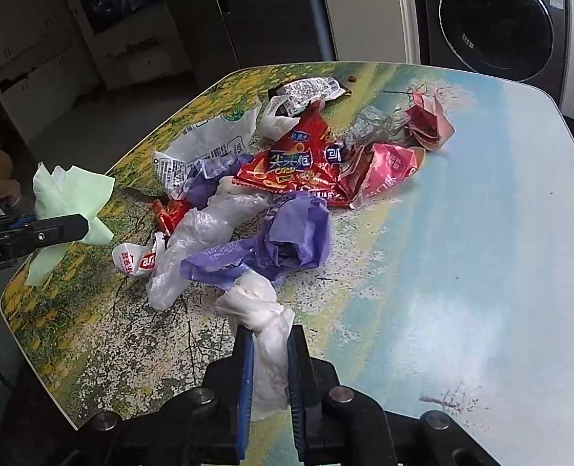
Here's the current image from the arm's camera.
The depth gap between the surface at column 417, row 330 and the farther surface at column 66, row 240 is 24 mm.
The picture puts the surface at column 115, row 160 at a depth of 1639 mm.
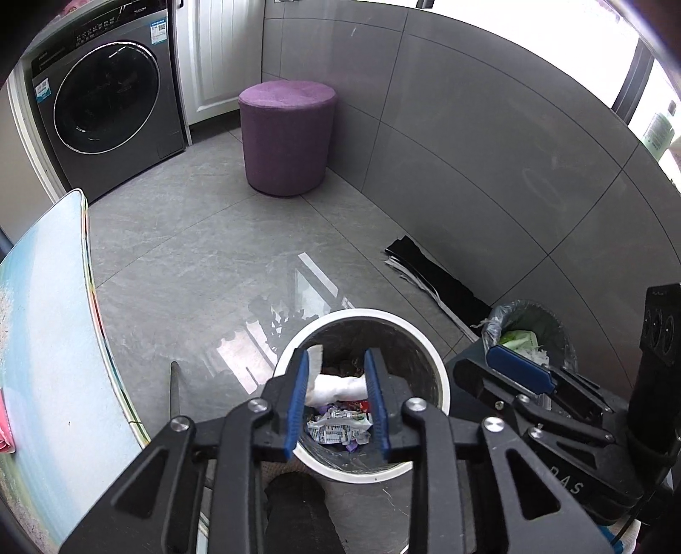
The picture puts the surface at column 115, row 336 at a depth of 526 mm.
